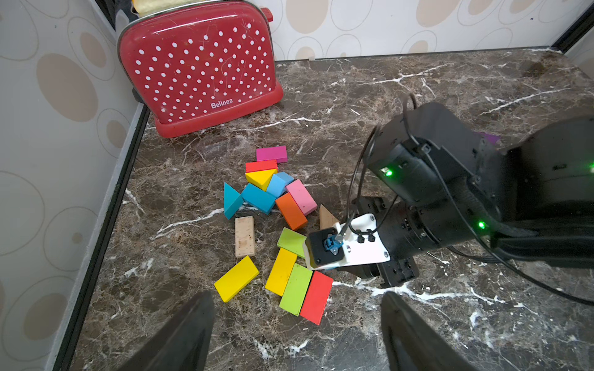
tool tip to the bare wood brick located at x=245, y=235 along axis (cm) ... 20.3
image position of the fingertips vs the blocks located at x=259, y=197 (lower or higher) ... lower
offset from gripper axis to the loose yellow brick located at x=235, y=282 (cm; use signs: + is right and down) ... (-8.6, 16.9)
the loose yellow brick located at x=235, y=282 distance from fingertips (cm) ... 24.1
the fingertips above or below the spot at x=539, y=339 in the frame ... above
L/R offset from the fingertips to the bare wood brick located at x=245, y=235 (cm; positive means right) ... -8.0
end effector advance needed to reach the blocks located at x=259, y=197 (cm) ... 25.4
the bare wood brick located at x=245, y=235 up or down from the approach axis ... down
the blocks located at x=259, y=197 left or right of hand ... left
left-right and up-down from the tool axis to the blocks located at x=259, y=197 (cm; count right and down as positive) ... (-6.2, 9.5)
